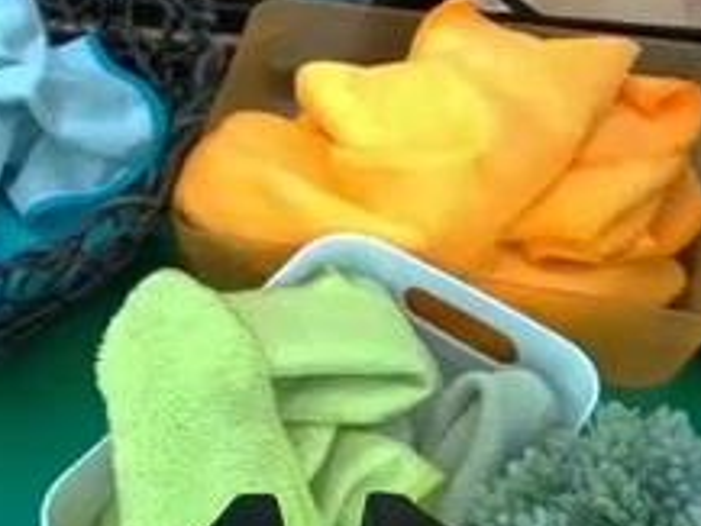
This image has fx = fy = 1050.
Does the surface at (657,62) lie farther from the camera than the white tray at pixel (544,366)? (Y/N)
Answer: Y.
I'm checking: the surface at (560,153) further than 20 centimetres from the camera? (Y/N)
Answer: Y.
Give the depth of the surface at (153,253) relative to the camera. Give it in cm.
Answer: 53.7
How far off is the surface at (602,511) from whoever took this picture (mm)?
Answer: 327
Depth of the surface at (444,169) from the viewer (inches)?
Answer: 18.7
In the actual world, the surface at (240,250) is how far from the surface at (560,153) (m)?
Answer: 0.147
